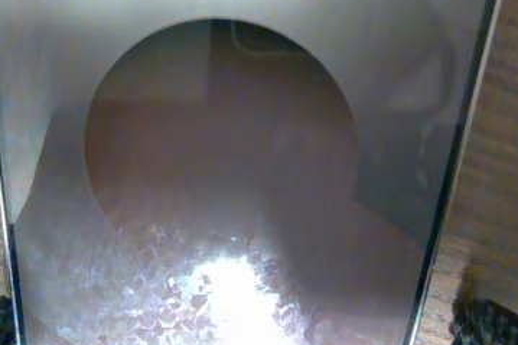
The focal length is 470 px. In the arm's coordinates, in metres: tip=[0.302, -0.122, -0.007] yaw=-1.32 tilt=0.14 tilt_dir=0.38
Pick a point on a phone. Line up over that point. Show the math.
Phone: pixel (235, 42)
Going straight down, the gripper lands at: (230, 318)
Offset right in the image ~ 0.000 m
Offset up in the image ~ 0.056 m
Image right, in the arm's axes = (cos(yaw), sin(yaw)) = (cos(-1.32), sin(-1.32)) = (0.248, -0.969)
Image up, in the arm's axes = (-sin(yaw), cos(yaw)) = (0.969, 0.248)
Move = offset right * image right + offset up * image up = 0.000 * (0.248, -0.969) + 0.056 * (0.969, 0.248) = (0.054, 0.014) m
Goal = tip + move = (0.302, -0.122) + (0.054, 0.014) = (0.356, -0.108) m
Length of the move = sqrt(0.054**2 + 0.014**2) = 0.056 m
Already lined up (within 0.02 m)? 0.056 >= 0.02, so no
